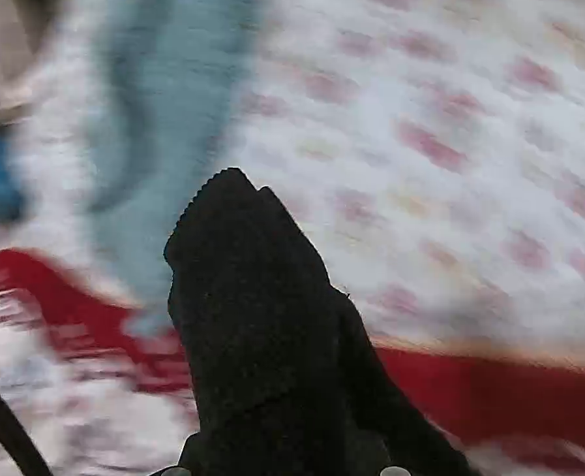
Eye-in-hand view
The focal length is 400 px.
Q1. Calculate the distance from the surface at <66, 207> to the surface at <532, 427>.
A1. 75.7 cm

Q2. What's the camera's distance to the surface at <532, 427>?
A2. 22.9 cm

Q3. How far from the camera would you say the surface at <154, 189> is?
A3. 47.0 cm

